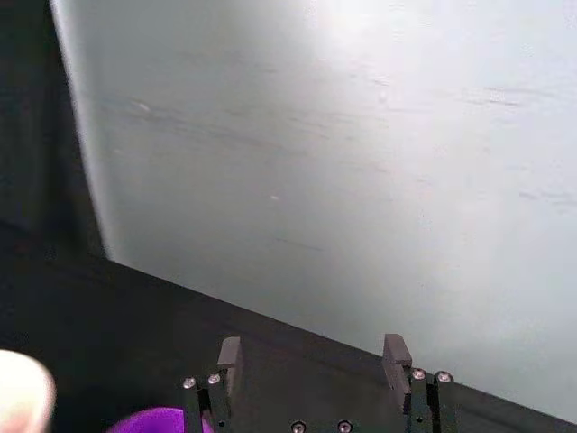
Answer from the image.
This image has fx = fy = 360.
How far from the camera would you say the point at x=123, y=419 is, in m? 0.301
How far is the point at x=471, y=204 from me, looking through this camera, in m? 0.570
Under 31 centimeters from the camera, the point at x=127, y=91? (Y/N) N.
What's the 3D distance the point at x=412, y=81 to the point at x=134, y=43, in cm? 55.1
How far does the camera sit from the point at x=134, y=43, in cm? 71.6
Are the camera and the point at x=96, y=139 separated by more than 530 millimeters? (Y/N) Y.
